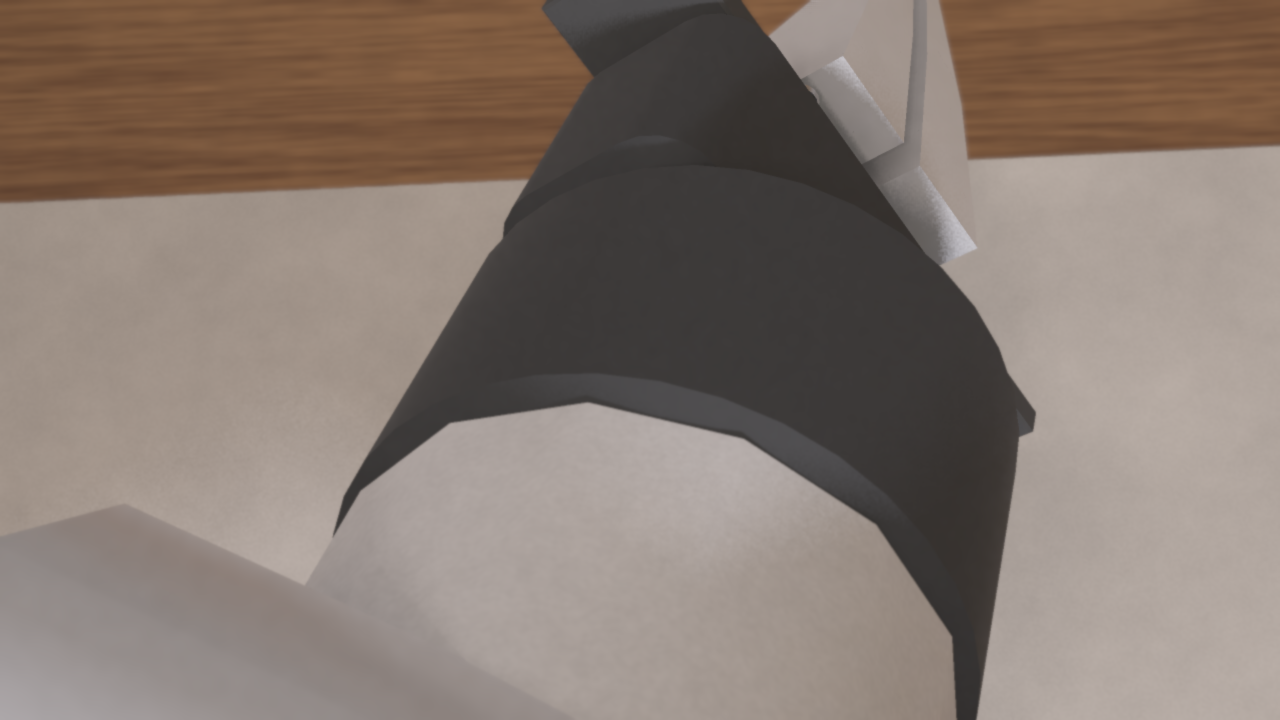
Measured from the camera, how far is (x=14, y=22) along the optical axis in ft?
5.417

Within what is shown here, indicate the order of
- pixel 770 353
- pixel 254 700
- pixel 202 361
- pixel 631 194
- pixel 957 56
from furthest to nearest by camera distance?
pixel 957 56, pixel 202 361, pixel 631 194, pixel 770 353, pixel 254 700

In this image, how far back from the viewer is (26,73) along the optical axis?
1.619 metres

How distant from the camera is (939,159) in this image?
11.04 inches

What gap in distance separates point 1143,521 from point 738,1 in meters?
0.223

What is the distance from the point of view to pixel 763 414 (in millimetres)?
182

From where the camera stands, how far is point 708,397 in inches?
7.18

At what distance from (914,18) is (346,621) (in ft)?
0.663

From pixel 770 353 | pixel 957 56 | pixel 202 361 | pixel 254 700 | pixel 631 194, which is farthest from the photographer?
pixel 957 56

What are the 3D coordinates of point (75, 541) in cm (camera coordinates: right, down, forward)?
(-4.6, 1.5, 15.0)

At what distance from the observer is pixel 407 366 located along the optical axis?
457 mm

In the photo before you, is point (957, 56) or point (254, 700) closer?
point (254, 700)

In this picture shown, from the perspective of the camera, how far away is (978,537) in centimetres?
19.9

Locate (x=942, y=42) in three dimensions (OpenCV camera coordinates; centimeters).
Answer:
(5.3, -5.5, 32.1)

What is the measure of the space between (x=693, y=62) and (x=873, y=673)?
0.321 ft

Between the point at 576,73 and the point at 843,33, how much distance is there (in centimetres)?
136.5

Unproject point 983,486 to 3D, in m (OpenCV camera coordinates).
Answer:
(0.038, 0.014, 0.204)

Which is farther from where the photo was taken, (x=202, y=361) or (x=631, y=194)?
(x=202, y=361)

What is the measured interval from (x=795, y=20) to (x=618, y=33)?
6.5 centimetres

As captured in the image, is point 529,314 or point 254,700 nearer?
point 254,700

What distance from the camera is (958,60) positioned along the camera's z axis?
5.369 feet

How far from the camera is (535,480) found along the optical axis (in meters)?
0.175

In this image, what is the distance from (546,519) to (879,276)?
0.188 ft
